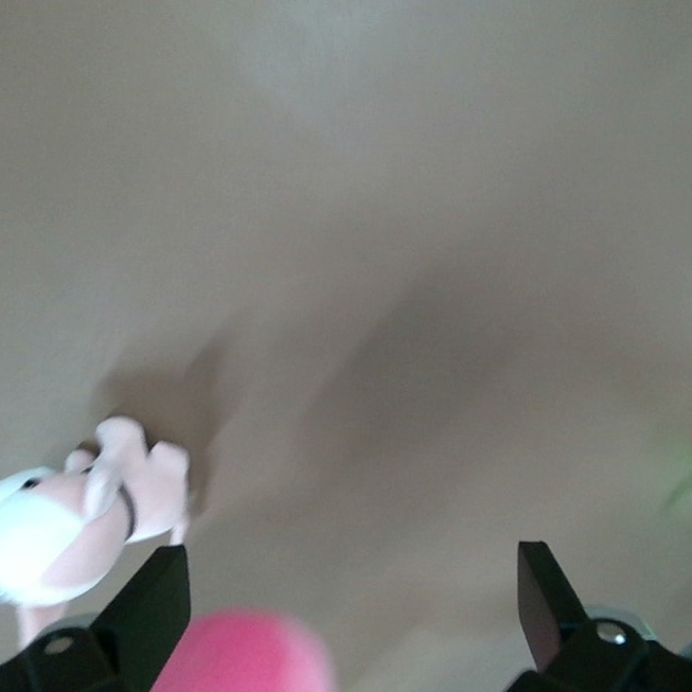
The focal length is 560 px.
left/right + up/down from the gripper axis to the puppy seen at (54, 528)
9.4in left, 4.1in down.
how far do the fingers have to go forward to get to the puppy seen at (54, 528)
9.6in.
